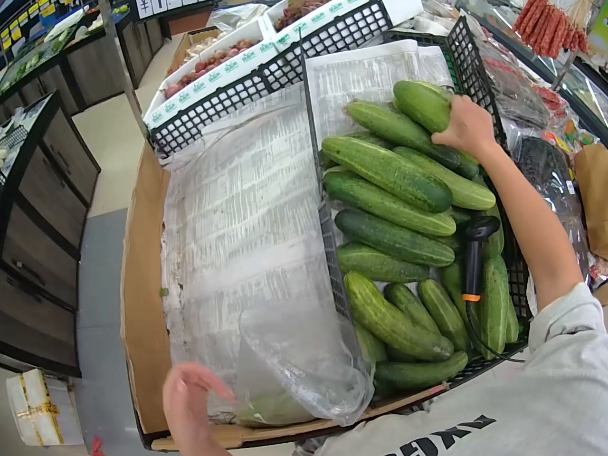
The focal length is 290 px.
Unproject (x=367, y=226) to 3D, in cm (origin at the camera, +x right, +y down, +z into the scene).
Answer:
(9.9, -0.1, 44.7)

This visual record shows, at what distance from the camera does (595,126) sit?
1.255m

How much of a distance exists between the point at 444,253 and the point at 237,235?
0.416 metres

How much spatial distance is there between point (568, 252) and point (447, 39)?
2.145ft

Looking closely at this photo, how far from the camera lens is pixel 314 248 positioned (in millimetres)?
541

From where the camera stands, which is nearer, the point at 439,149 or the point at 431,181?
the point at 431,181

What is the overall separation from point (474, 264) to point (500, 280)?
2.54 inches

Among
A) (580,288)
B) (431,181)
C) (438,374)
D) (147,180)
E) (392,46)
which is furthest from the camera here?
(147,180)

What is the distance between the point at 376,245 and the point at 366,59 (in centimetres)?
42.4

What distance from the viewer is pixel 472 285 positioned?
1.472ft

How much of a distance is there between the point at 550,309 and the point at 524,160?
43.0 cm

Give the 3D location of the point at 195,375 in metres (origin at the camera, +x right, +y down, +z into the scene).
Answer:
(-0.121, 0.153, 0.267)

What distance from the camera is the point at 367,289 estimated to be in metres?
0.433

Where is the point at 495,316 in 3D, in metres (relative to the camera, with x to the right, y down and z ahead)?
(0.341, 0.170, 0.434)

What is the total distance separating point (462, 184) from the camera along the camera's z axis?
45.3 centimetres

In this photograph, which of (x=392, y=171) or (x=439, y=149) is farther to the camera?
(x=439, y=149)

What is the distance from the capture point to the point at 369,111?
46.8 cm

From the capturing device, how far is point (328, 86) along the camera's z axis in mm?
580

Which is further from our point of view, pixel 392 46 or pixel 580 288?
pixel 392 46

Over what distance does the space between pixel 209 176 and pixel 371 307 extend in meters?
0.540

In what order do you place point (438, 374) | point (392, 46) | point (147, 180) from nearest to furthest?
1. point (438, 374)
2. point (392, 46)
3. point (147, 180)

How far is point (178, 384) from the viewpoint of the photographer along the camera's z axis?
238mm

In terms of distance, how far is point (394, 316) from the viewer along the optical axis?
0.432m
